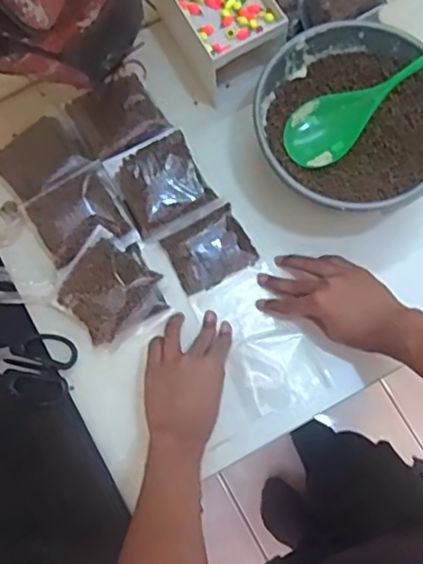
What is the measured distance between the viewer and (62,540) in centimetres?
61.7

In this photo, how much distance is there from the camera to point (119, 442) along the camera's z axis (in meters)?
0.65

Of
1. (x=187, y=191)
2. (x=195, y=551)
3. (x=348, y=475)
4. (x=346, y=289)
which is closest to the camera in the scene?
(x=195, y=551)

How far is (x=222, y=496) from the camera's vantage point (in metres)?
1.28

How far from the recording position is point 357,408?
127.5cm

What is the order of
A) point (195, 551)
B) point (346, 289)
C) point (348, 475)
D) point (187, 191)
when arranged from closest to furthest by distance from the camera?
point (195, 551), point (346, 289), point (187, 191), point (348, 475)

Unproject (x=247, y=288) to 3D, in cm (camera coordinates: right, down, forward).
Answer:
(4.0, 0.8, 68.3)

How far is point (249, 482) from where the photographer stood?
1.27m

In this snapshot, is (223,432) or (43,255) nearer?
(223,432)

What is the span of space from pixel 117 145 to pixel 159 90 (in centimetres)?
10.2

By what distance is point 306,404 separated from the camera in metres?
0.64

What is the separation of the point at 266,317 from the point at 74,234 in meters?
0.22

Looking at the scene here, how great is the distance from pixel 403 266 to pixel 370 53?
23.2 centimetres

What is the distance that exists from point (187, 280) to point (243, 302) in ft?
0.22

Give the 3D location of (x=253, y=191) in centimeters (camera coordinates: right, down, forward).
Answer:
(4.9, -10.4, 73.5)

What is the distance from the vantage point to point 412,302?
2.342ft

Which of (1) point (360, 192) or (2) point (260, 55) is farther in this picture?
(2) point (260, 55)

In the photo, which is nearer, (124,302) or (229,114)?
(124,302)

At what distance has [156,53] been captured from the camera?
2.471ft

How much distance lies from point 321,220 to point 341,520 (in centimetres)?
72.5

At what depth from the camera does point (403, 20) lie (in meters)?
0.76

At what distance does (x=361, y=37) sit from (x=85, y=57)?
0.28 meters

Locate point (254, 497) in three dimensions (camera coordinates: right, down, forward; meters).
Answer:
(0.090, 0.445, 1.265)
